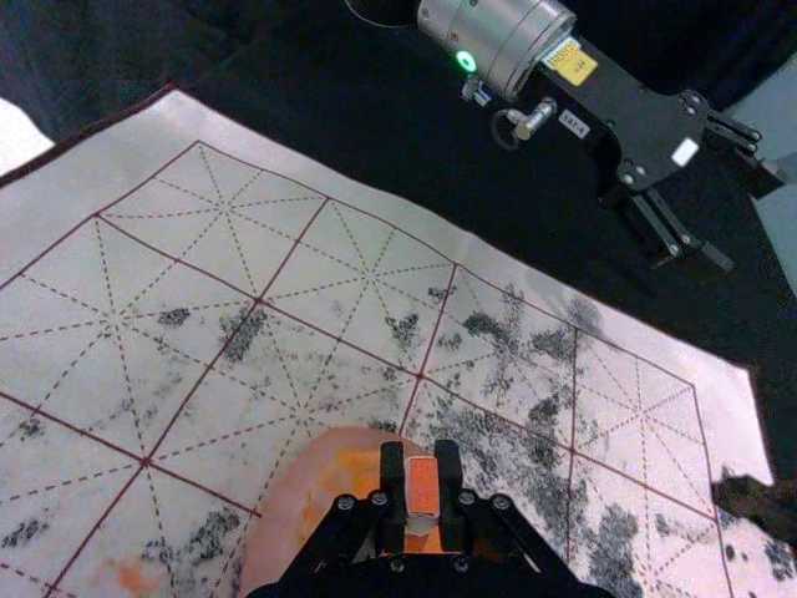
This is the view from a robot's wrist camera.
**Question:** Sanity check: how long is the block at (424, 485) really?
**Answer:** About 2.4 cm.

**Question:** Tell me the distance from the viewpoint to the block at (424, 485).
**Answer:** About 14.9 cm.

